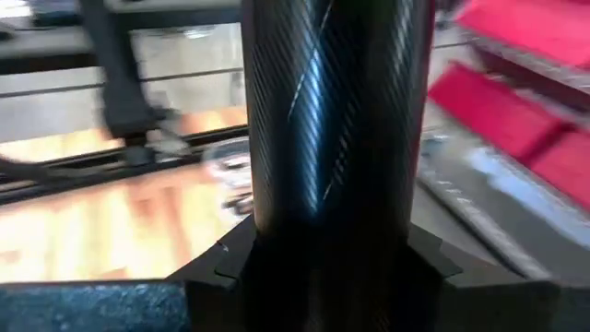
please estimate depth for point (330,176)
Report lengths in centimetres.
6.1 centimetres.
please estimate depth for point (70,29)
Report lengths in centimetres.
73.7 centimetres.
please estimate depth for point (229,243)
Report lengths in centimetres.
7.2 centimetres.
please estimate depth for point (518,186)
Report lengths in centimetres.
162.9 centimetres.
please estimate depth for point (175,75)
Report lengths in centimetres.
257.9 centimetres.
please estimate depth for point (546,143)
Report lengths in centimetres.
102.6 centimetres.
